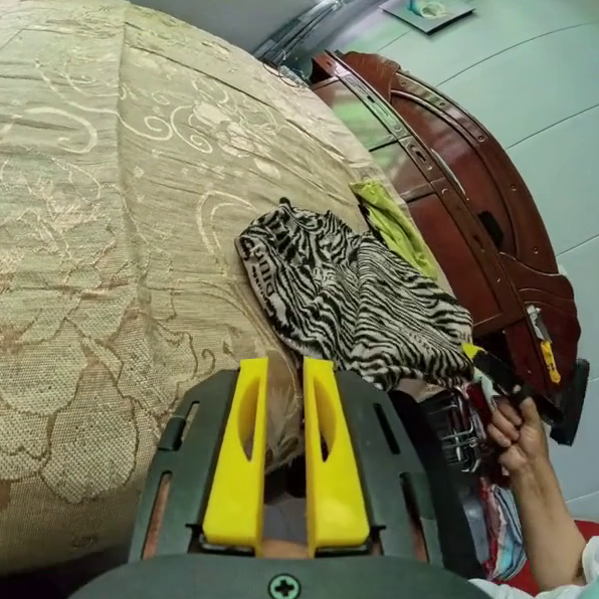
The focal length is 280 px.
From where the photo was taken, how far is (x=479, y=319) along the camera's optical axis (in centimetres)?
110.3

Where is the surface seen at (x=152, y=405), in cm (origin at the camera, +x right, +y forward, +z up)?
(-11.1, 18.4, -7.5)

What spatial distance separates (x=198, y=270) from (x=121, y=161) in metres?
0.175

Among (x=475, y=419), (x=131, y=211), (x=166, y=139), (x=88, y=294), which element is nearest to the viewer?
(x=88, y=294)

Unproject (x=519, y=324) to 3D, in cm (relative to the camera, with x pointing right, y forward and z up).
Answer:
(97.2, 105.5, -5.2)

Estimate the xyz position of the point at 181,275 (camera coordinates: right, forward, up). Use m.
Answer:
(-0.117, 0.273, 0.027)

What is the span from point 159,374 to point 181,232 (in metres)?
0.169

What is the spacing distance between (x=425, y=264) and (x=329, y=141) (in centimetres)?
68.7

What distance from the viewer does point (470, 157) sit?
1343 mm

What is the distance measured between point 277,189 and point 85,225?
412mm

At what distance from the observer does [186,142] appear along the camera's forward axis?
0.423 m

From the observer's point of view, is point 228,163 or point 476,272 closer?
point 228,163

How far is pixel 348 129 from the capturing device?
1.434 metres

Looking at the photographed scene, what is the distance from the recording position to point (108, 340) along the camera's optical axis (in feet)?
0.604

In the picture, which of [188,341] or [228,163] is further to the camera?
[228,163]

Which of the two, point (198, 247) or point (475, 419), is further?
point (475, 419)

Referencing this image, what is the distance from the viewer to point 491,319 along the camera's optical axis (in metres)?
1.084

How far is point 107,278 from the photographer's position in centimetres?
20.7

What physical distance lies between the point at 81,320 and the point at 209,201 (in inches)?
9.85

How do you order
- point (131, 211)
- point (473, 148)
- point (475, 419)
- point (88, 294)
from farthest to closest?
point (473, 148) > point (475, 419) > point (131, 211) > point (88, 294)

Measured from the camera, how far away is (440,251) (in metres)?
1.215

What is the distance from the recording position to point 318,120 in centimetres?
132.4

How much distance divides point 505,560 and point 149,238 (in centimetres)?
166.7
